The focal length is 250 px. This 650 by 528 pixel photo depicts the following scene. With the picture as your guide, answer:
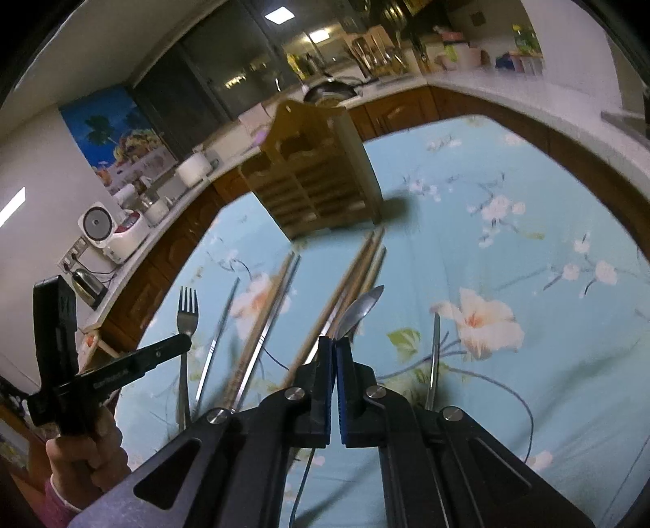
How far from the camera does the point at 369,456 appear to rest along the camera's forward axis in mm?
133

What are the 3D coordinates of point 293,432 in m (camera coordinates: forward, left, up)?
(0.066, 0.011, -0.047)

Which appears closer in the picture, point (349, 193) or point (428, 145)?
point (349, 193)

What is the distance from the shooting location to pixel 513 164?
0.830 feet

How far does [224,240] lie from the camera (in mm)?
516

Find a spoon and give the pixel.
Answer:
[360, 311]

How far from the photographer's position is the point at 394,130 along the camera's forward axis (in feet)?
3.601

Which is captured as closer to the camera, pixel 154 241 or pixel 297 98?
pixel 154 241

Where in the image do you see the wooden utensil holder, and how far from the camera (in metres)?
(313, 175), 0.271 metres

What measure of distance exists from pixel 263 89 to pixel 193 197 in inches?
42.26

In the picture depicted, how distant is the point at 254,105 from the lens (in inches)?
63.14

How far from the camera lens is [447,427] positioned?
0.060 meters

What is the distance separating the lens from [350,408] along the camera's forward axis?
2.87 inches

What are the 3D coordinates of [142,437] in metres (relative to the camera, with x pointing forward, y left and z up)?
(0.222, 0.263, -0.222)

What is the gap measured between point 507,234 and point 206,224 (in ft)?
4.937

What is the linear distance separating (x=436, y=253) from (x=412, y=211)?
0.267ft

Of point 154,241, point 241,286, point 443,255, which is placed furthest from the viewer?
point 154,241

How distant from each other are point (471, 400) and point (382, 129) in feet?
4.289

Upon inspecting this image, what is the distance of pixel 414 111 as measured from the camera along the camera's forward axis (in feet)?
3.290
